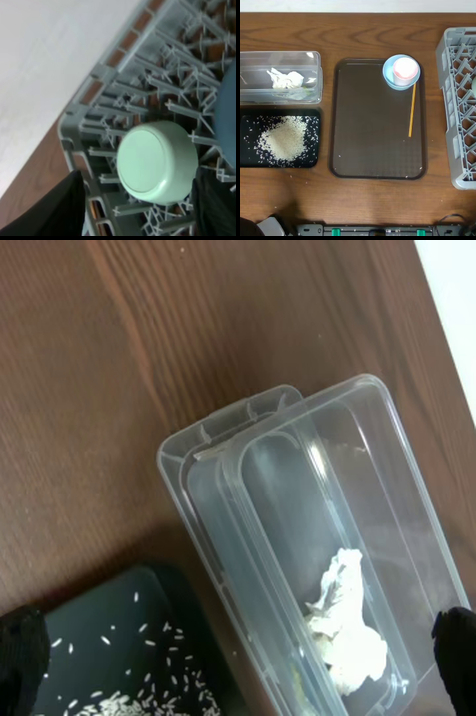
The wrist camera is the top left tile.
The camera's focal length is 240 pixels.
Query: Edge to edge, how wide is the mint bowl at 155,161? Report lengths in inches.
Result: 4.5 inches.
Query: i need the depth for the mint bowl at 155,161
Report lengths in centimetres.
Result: 30.5 centimetres.
